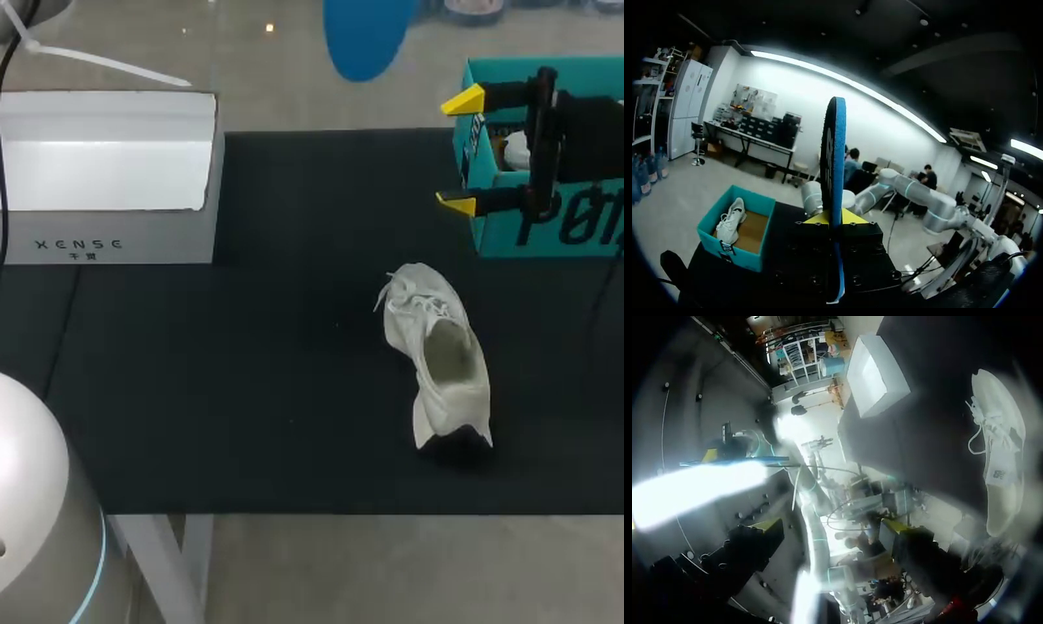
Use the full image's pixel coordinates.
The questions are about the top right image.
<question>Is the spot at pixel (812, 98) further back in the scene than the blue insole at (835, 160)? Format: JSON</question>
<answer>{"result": true}</answer>
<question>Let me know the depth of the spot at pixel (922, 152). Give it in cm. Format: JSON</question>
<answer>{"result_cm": 394.1}</answer>
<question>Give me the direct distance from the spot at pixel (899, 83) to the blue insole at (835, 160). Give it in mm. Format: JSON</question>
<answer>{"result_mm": 3658}</answer>
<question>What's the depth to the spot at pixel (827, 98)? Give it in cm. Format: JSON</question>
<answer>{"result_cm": 298.5}</answer>
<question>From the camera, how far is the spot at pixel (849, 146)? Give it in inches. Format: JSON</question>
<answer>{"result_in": 131.7}</answer>
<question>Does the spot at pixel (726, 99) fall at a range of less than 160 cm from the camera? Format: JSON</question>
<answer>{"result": false}</answer>
